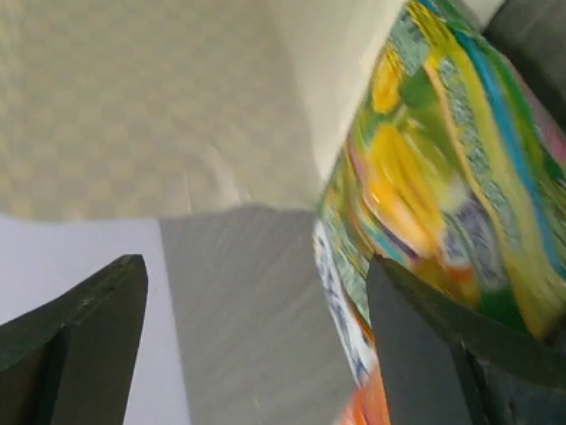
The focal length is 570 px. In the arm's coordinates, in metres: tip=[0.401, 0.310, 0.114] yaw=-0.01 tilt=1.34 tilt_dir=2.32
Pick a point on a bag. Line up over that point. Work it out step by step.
Bag: pixel (458, 183)
Spot straight below the gripper: (456, 255)
Offset right in the picture ≈ 0.000 m
Offset up in the picture ≈ 0.022 m
Picture right, in the arm's axes = (cos(yaw), sin(yaw)) = (cos(-0.01), sin(-0.01)) = (1.000, -0.010)
Picture up, in the arm's axes = (-sin(yaw), cos(yaw)) = (0.010, 1.000)
Move = offset right · picture right + offset up · picture up = 0.000 · (1.000, -0.010) + 0.022 · (0.010, 1.000) = (0.000, 0.022) m
Target = tip + move = (0.401, 0.310) + (0.000, 0.022) = (0.401, 0.332) m
Length of the move = √(0.000² + 0.022²) = 0.022 m
Lined up already (within 0.02 m)? 0.022 ≥ 0.02, so no
